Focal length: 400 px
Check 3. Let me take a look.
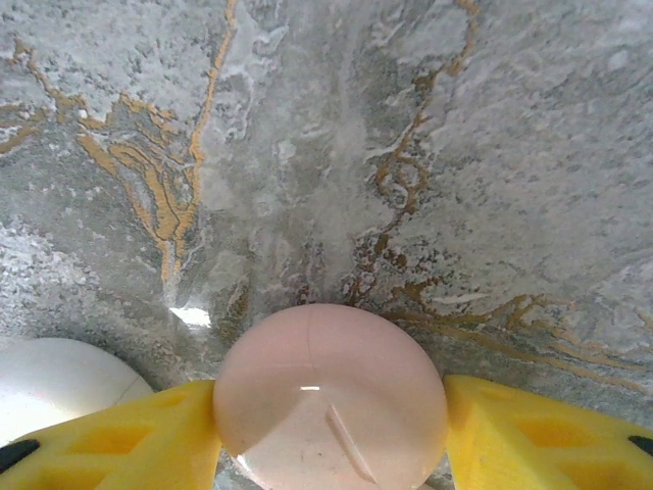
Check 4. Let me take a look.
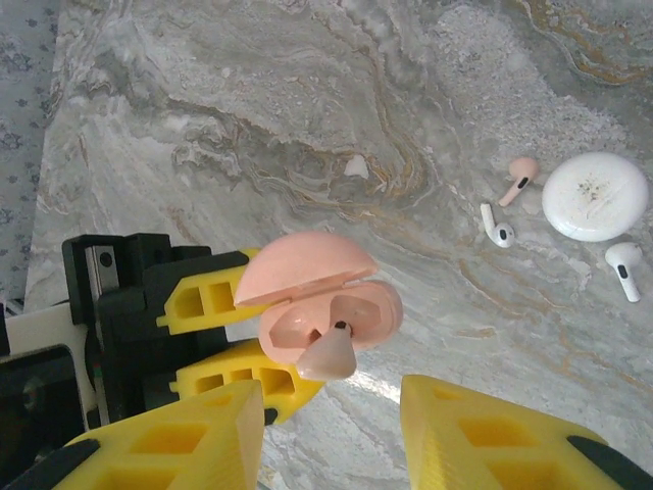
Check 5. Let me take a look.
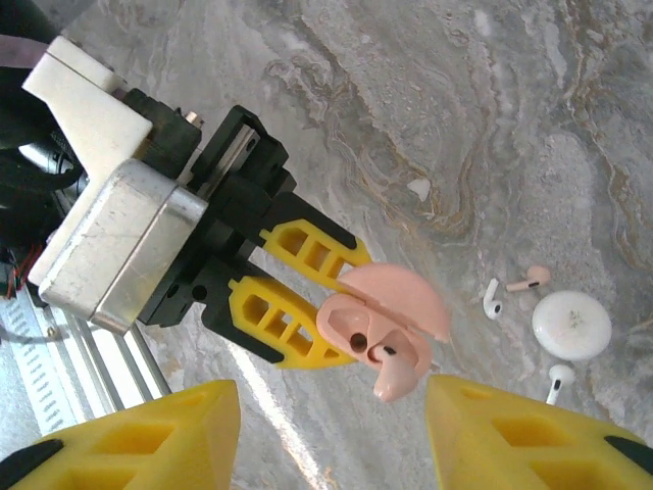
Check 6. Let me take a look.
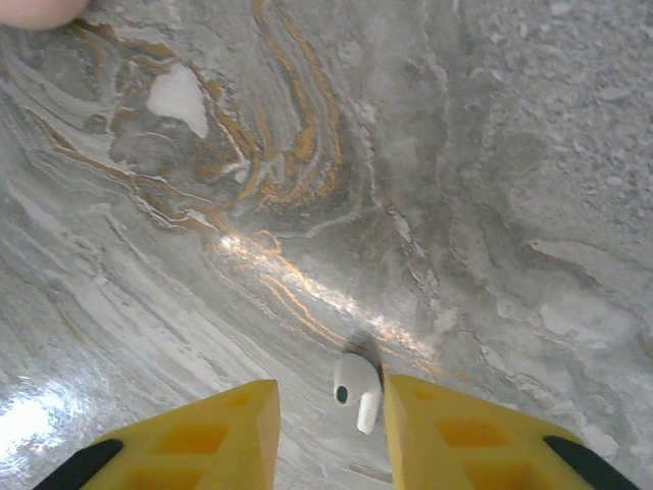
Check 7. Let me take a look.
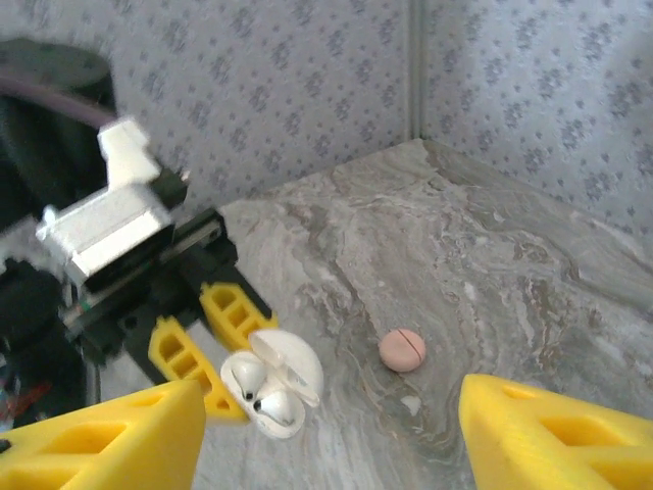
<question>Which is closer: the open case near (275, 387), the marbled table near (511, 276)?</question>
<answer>The open case.</answer>
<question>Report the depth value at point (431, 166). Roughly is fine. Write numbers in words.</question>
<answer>Seventy-nine centimetres.</answer>
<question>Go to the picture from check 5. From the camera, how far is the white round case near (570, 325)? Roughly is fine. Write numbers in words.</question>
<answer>Twenty-seven centimetres.</answer>
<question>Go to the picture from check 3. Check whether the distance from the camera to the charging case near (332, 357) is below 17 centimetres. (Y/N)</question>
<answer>Y.</answer>
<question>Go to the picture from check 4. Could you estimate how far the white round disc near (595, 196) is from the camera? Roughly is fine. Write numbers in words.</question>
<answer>Twenty-one centimetres.</answer>
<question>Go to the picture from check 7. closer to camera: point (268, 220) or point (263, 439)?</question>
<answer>Point (263, 439).</answer>
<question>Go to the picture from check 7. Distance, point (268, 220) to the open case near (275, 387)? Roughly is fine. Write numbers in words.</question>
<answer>Fifty-three centimetres.</answer>
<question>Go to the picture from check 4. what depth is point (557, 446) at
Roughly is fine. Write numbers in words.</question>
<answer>Six centimetres.</answer>
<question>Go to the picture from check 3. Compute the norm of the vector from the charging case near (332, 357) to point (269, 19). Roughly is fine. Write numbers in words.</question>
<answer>Six centimetres.</answer>
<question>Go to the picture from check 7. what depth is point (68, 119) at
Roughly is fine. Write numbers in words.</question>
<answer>Nineteen centimetres.</answer>
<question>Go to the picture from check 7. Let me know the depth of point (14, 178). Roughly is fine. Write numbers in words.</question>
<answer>Twenty centimetres.</answer>
